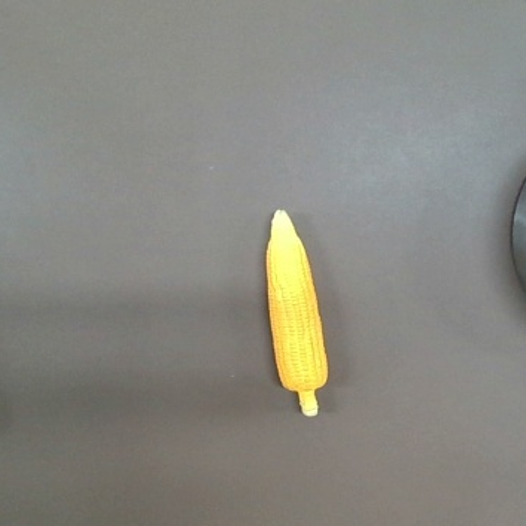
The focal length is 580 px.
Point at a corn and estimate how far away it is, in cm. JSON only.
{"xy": [297, 340], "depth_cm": 56.6}
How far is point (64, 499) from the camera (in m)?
0.653
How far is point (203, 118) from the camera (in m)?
0.565
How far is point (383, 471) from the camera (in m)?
0.634
